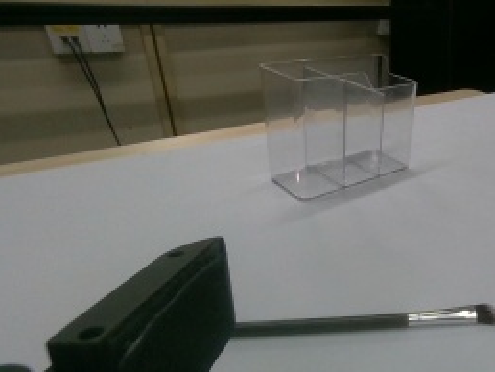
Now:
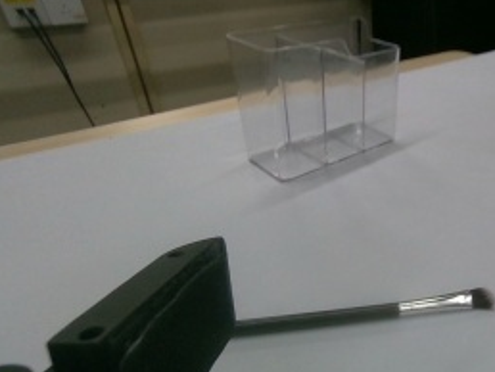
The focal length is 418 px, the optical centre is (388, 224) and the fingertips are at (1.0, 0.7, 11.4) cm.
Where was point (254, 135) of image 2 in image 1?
[278, 157]
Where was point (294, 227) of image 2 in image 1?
[310, 241]
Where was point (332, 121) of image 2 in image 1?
[351, 148]
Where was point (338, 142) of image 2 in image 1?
[356, 167]
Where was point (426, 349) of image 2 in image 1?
[432, 357]
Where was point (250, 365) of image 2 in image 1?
[256, 367]
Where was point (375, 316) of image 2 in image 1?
[384, 325]
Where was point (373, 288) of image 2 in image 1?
[381, 299]
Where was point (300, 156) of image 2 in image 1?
[319, 178]
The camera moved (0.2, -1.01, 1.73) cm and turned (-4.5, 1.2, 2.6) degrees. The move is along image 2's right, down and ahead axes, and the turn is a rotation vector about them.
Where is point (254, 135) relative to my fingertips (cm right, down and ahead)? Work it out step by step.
Same point in image 1: (278, 157)
Lens distortion: small
Corrected for the turn = (278, 157) rotated by (4.5, -1.2, -2.6) degrees = (263, 128)
Parallax in x = 263 - 254 = 9 px, too small to triangulate
Estimated depth ≈ 33.0 cm
Right of the camera = (x - centre x) * depth / focal length = (254 - 388) * 33.0 / 418 = -10.6 cm
Down from the camera = (y - centre y) * depth / focal length = (135 - 224) * 33.0 / 418 = -7.0 cm
From the fingertips = (right, down, depth) - fingertips = (-10.6, -7.0, 33.0) - (1.0, 0.7, 11.4) = (-11.6, -7.7, 21.6) cm
Is that point where the fingertips would close? no
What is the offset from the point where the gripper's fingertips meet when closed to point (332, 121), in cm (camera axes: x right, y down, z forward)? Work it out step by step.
Same point in image 1: (351, 148)
Lens distortion: small
Corrected for the turn = (351, 148) rotated by (4.5, -1.2, -2.6) degrees = (337, 115)
Parallax in y = 115 - 121 = -6 px, too small to triangulate
Estimated depth ≈ 33.0 cm
Right of the camera = (x - centre x) * depth / focal length = (332 - 388) * 33.0 / 418 = -4.4 cm
Down from the camera = (y - centre y) * depth / focal length = (121 - 224) * 33.0 / 418 = -8.1 cm
From the fingertips = (right, down, depth) - fingertips = (-4.4, -8.1, 33.0) - (1.0, 0.7, 11.4) = (-5.4, -8.8, 21.6) cm
Is that point where the fingertips would close? no
